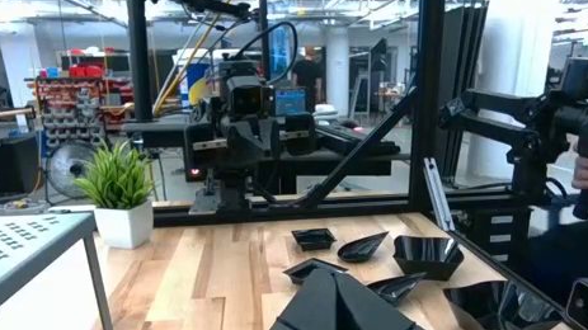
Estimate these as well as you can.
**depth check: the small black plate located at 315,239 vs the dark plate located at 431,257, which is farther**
small black plate

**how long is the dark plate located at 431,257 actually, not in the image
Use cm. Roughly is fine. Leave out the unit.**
9

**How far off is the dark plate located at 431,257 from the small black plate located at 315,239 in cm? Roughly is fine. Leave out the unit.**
18

